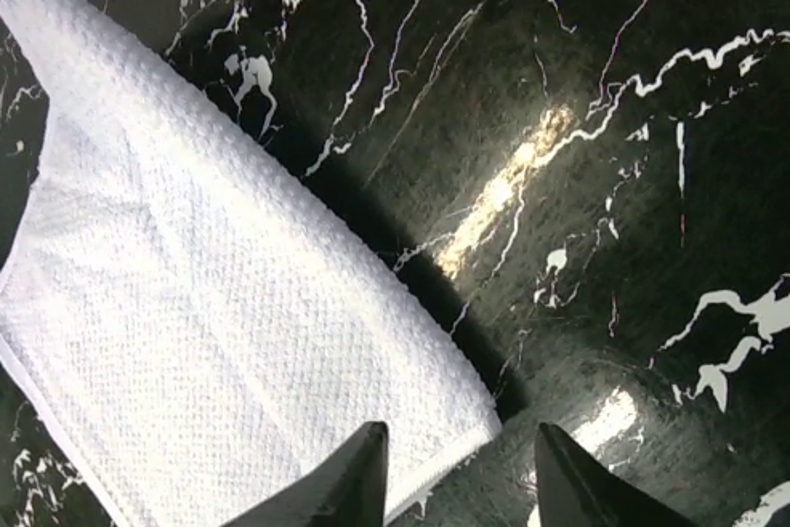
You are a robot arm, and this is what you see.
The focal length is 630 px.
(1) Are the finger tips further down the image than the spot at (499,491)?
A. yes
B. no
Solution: B
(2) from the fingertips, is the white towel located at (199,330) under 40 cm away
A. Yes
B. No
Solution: A
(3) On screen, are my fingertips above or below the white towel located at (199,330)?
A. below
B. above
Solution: A
